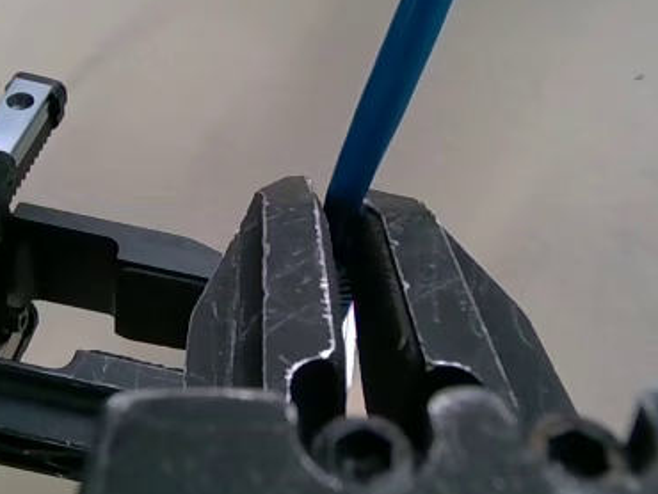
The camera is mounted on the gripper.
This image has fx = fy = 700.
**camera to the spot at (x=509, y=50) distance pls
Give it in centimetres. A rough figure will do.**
~16 cm

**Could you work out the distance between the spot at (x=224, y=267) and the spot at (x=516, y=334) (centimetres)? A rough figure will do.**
~3 cm

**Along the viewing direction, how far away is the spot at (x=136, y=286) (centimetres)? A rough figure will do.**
~14 cm

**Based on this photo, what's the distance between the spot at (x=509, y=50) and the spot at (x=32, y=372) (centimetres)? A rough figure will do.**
~12 cm

